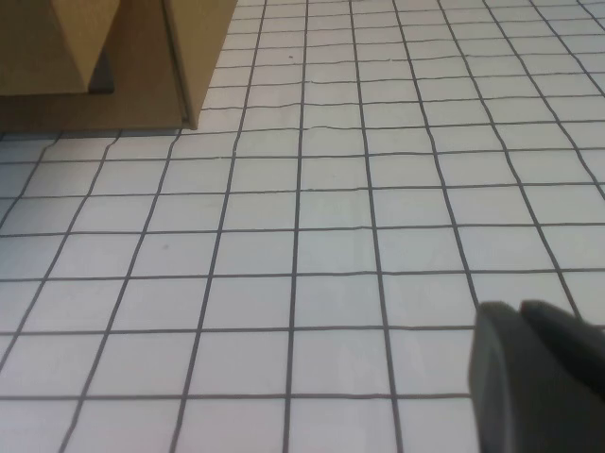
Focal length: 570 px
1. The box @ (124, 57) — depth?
414 millimeters
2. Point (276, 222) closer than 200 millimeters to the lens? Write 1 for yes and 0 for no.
0
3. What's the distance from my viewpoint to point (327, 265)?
328 millimeters
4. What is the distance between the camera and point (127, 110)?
441 millimeters
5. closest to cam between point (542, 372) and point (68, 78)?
point (542, 372)
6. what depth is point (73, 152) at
439 millimeters
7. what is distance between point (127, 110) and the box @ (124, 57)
43 millimeters
